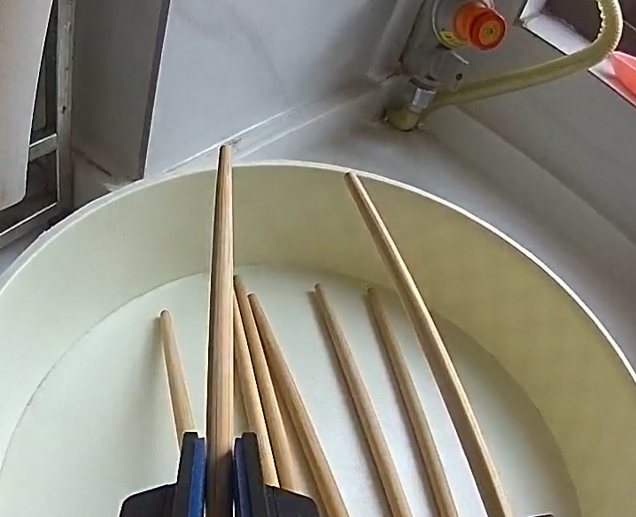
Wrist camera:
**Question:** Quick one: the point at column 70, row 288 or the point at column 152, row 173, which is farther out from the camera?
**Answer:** the point at column 152, row 173

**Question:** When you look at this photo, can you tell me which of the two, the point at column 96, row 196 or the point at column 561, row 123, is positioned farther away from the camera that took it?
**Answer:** the point at column 561, row 123

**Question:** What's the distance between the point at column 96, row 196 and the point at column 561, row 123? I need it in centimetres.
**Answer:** 38.0 cm

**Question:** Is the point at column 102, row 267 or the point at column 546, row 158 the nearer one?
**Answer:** the point at column 102, row 267

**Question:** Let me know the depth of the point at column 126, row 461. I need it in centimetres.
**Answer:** 18.0 cm

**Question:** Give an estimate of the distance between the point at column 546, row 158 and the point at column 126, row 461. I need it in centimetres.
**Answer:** 42.2 cm

